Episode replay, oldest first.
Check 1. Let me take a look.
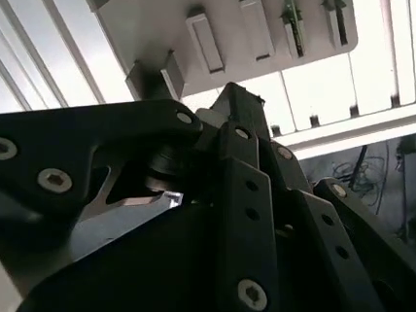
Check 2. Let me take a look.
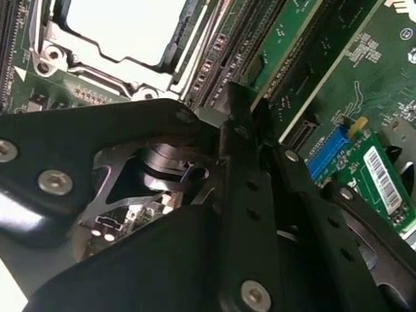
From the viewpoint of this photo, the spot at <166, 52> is 0.17 m away.
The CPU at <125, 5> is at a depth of 0.15 m.
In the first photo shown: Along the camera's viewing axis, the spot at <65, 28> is 0.35 m out.
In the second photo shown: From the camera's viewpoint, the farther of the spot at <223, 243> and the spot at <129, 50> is the spot at <129, 50>.
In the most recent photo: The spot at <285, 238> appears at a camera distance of 0.10 m.
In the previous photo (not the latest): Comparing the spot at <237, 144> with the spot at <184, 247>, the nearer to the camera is the spot at <184, 247>.
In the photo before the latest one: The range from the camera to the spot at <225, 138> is 0.12 m.
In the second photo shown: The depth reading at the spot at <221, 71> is 0.17 m.
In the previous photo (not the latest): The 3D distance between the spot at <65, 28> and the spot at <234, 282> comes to 0.34 m.
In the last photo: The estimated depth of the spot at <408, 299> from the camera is 0.10 m.
